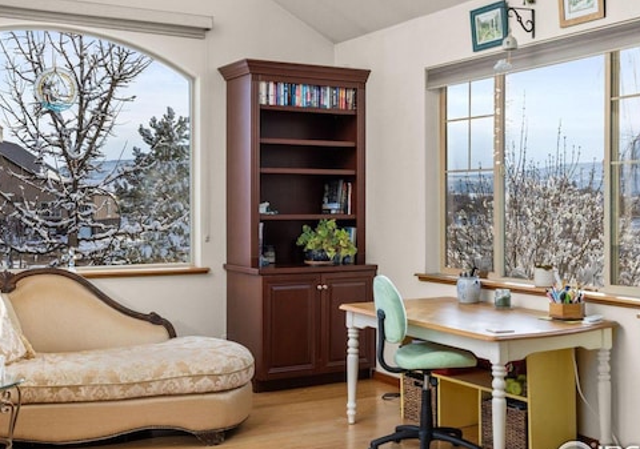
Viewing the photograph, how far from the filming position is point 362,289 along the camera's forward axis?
614 centimetres

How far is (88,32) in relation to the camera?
5.65 metres

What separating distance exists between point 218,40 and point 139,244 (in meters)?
1.57

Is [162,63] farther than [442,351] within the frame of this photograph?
Yes

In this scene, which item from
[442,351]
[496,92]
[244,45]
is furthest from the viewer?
[244,45]

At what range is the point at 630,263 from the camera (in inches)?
174

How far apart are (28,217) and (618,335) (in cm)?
369

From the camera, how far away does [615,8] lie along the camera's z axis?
14.3ft

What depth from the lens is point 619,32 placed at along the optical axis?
14.3 ft

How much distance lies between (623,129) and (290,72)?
240 cm

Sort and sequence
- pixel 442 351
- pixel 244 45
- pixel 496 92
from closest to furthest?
pixel 442 351
pixel 496 92
pixel 244 45

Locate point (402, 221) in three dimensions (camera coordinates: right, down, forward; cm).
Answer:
(57, -2, 596)

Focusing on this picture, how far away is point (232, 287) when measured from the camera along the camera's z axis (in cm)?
607

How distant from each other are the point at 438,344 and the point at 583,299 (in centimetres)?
79

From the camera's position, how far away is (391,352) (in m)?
6.06

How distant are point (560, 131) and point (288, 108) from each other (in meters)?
1.95

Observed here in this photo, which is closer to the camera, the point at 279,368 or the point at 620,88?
the point at 620,88

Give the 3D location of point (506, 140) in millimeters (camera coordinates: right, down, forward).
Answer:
(1140, -515, 5253)

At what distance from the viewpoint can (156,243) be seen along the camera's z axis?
6.01m

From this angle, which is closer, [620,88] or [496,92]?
[620,88]

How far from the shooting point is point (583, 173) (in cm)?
472

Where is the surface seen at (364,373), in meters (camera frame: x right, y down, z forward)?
(0.33, 1.10, 6.25)

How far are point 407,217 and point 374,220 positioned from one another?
413 millimetres
